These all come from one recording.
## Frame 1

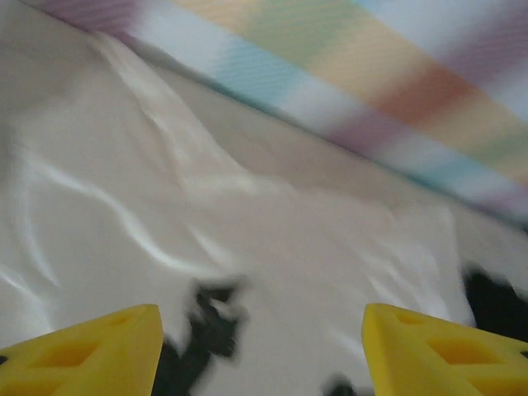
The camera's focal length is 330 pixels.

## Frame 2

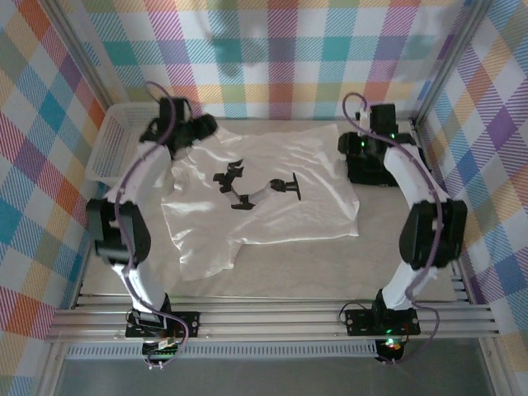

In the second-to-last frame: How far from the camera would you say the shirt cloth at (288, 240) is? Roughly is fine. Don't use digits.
Thirty-seven centimetres.

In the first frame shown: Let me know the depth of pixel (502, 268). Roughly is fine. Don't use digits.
Fifty-nine centimetres.

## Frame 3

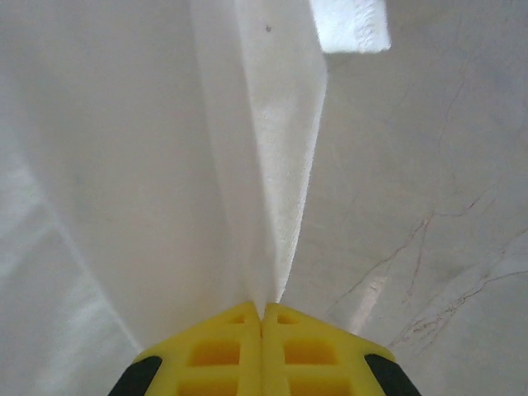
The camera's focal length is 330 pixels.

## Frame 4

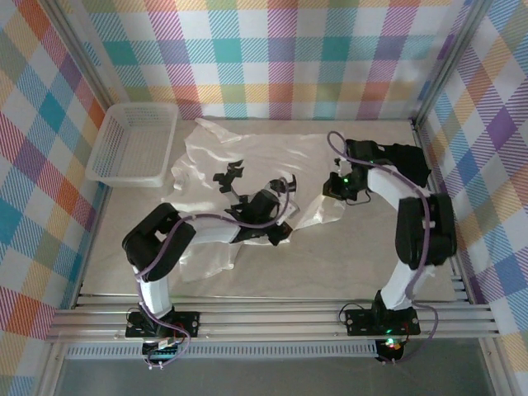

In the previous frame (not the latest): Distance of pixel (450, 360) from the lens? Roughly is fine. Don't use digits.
Twelve centimetres.

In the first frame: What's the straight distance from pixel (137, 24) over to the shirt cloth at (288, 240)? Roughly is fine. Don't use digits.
Twenty-seven centimetres.

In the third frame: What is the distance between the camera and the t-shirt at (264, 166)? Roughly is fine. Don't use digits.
Thirteen centimetres.

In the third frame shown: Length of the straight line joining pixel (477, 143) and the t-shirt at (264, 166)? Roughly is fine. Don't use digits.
Eleven centimetres.

